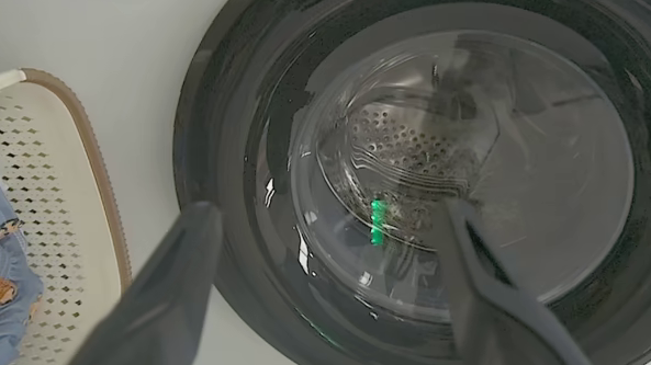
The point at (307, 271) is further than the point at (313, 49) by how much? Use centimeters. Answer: 12.2
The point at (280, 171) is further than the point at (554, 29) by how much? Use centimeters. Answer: 10.1
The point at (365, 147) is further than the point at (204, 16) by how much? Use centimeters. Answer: 9.1
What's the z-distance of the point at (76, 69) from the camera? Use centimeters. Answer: 47.5
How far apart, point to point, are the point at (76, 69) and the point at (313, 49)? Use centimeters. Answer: 21.8
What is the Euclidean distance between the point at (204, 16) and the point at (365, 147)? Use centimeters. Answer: 18.8
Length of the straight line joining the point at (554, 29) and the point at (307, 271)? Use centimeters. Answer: 30.5
